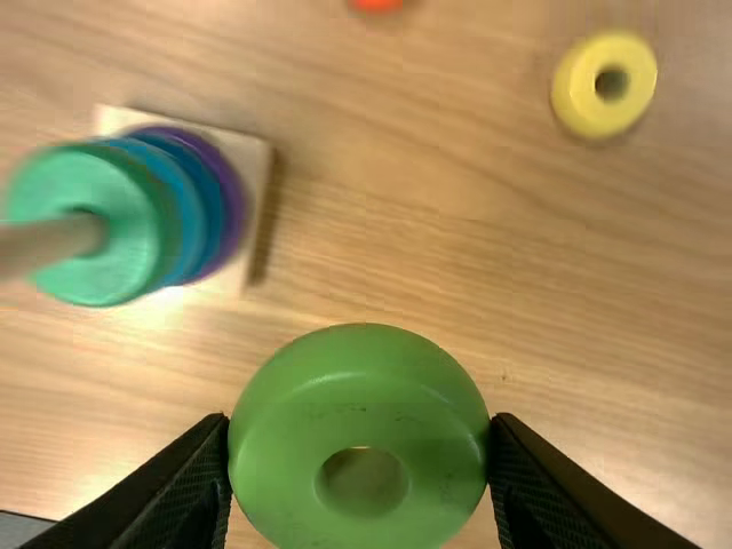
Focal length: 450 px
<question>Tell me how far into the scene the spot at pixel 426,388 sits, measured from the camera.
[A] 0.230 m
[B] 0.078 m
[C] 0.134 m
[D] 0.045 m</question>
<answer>[B] 0.078 m</answer>
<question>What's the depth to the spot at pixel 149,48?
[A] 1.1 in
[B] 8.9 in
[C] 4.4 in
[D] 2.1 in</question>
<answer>[B] 8.9 in</answer>
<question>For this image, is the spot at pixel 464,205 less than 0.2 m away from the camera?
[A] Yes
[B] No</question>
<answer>[B] No</answer>
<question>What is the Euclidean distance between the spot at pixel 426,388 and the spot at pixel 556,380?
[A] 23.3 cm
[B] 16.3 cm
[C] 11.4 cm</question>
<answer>[A] 23.3 cm</answer>
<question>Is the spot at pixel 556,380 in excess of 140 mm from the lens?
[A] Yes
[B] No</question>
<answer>[A] Yes</answer>
